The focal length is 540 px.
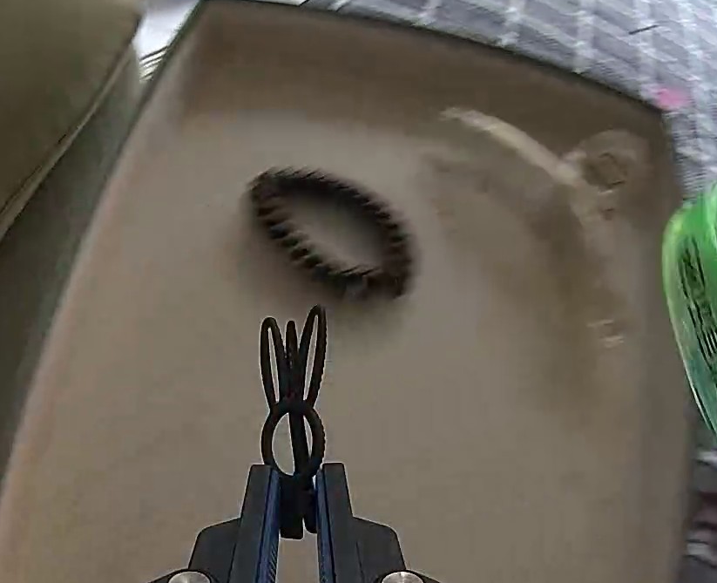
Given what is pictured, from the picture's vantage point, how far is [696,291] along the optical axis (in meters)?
0.095

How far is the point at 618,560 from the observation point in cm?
16.2

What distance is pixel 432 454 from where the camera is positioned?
17.0 centimetres

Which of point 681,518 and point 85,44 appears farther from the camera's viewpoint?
point 85,44

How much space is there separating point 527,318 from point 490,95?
99 millimetres

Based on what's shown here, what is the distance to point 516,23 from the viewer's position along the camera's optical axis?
0.882ft

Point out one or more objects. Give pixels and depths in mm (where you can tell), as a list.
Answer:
- black beaded bracelet (333, 233)
- thin black looped bracelet (294, 392)
- beige tray (497, 517): 164 mm

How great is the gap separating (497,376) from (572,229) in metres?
0.061

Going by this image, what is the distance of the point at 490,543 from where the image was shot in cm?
16.0

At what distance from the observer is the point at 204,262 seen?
18.7 centimetres

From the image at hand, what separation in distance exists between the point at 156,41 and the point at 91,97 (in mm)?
753

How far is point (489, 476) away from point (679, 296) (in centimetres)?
9.6

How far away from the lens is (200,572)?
0.076 metres

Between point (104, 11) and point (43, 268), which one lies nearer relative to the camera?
point (104, 11)

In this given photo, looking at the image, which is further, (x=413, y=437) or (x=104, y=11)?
(x=104, y=11)

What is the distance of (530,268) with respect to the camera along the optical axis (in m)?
0.202

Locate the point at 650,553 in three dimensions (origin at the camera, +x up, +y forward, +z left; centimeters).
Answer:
(-8.7, 15.2, -10.5)

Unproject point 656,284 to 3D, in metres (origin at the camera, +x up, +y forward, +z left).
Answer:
(0.005, 0.200, -0.124)
